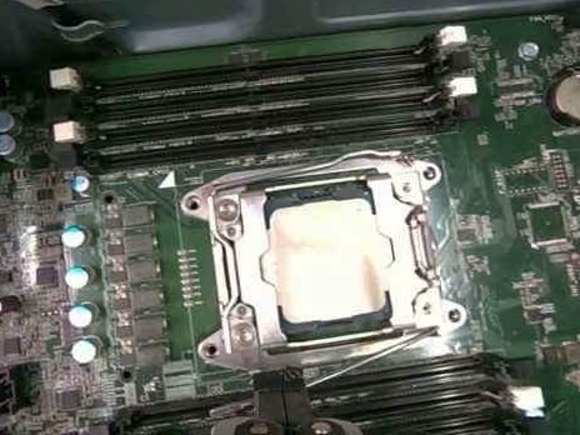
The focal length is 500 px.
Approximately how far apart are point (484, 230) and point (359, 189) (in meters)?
0.054

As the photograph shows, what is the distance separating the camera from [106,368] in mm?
180

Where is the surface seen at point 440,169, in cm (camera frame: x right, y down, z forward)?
(6.0, -2.0, 20.4)

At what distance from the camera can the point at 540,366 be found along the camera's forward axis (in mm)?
202

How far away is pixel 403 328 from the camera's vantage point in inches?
7.51

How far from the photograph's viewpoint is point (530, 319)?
0.202m

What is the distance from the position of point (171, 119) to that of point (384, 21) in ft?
0.311

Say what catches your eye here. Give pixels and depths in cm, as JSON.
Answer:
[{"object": "motherboard socket", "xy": [229, 258], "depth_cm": 18.5}, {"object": "cpu", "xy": [333, 258], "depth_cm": 18.7}]

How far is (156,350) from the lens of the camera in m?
0.176

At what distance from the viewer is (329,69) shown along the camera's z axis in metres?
0.200

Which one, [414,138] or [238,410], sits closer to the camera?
[238,410]

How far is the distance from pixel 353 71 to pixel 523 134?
0.075m

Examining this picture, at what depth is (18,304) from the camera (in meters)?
0.176

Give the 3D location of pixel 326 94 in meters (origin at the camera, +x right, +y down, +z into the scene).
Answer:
(0.015, -0.049, 0.199)

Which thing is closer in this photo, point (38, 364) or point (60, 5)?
point (60, 5)

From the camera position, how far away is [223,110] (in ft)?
0.639

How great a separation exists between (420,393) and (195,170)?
4.71 inches

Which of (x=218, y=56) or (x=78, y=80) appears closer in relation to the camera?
(x=78, y=80)
